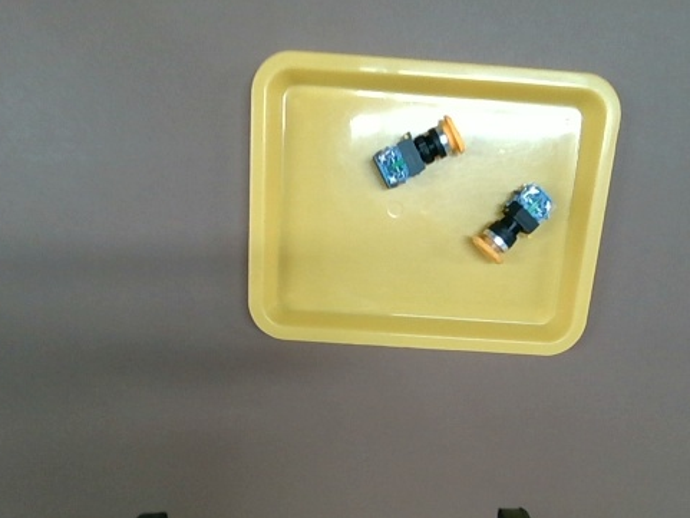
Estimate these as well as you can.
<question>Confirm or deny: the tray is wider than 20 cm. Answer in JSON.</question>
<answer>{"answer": true}</answer>
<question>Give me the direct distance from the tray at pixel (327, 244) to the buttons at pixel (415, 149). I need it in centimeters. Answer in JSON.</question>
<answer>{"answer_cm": 12.5}</answer>
